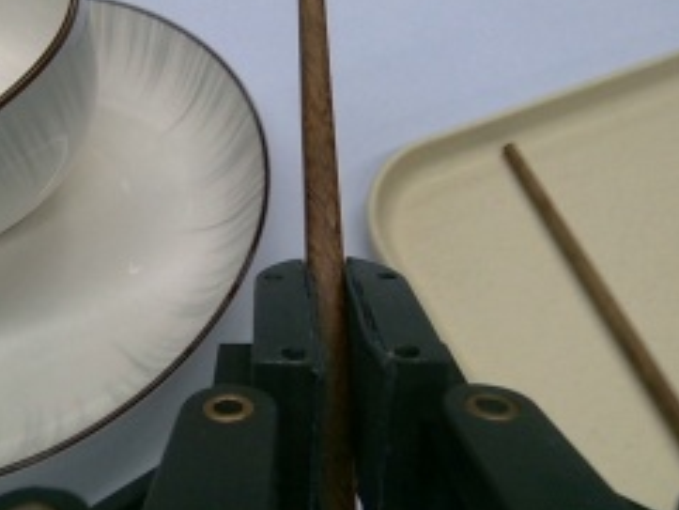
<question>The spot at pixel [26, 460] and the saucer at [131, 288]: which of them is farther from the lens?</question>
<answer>The saucer at [131, 288], by depth.</answer>
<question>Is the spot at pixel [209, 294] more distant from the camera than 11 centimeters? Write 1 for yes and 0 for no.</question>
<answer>1</answer>
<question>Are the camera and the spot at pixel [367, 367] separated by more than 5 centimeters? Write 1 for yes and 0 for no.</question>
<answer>1</answer>
